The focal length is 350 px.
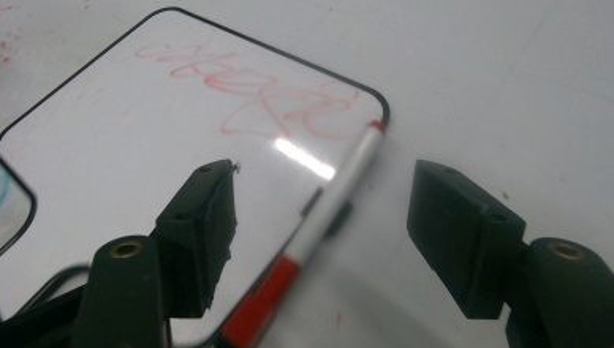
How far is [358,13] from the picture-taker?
0.231 metres

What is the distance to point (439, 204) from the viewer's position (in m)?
0.091

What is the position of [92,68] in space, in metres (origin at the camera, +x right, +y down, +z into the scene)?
(-0.152, -0.075, 0.237)

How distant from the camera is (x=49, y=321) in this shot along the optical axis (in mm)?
62

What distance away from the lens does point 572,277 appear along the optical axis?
63 mm

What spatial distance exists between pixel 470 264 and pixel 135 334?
0.226ft

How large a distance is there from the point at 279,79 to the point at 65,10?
0.737ft

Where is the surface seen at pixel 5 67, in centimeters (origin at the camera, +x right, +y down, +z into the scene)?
(-23.5, -8.3, 25.8)

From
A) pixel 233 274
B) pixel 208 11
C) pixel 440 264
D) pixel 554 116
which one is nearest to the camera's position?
pixel 440 264

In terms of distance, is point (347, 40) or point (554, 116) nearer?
point (554, 116)

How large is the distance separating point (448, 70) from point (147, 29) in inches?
8.33

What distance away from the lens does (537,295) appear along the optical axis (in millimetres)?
62

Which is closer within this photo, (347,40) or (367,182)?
(367,182)

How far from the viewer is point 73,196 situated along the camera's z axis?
0.598 ft

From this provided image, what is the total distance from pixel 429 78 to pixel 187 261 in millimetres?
171

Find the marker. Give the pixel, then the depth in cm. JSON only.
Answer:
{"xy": [331, 200], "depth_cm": 15.9}

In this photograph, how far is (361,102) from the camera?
0.188 metres

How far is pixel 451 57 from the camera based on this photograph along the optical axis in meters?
0.201
